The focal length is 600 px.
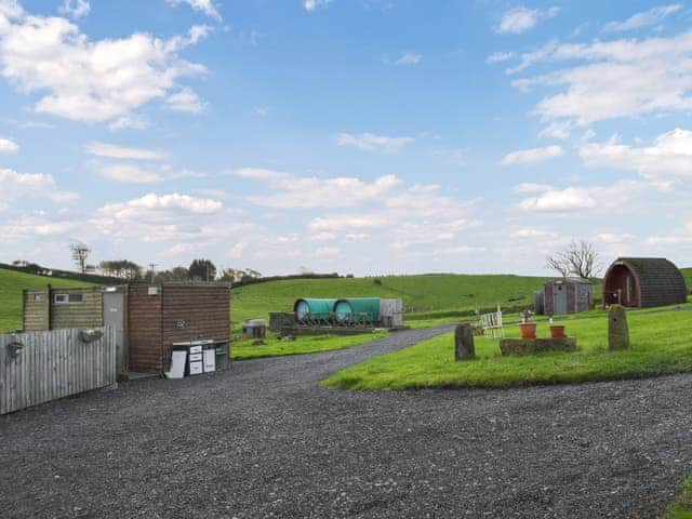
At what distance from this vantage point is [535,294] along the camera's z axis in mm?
49469

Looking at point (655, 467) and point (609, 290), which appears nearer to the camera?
point (655, 467)

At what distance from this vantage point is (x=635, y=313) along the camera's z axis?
116 ft

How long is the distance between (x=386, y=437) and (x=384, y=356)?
1236 cm

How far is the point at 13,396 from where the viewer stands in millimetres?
17484

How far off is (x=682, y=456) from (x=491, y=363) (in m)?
8.49

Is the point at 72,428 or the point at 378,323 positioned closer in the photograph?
the point at 72,428

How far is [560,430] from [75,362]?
16.2m

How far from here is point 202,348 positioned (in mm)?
24797

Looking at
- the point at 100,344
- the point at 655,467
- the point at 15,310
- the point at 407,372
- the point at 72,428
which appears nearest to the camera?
the point at 655,467

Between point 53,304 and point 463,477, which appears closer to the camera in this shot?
point 463,477

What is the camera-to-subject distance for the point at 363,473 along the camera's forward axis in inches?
348

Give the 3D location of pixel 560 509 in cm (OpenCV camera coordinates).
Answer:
(246, 287, 693)

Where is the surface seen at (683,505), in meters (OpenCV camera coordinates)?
(3.61, 2.63, 6.46)

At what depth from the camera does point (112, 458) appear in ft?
36.6

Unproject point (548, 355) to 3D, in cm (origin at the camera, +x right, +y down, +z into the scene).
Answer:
(569, 269, 1697)

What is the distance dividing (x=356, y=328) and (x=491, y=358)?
86.8 ft

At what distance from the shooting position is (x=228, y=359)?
1023 inches

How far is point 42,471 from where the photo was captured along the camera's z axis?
422 inches

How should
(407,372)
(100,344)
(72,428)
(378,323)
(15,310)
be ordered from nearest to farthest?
1. (72,428)
2. (407,372)
3. (100,344)
4. (378,323)
5. (15,310)

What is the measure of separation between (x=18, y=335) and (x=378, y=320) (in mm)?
28695

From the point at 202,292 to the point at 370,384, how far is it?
1270 centimetres

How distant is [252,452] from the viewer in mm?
10547
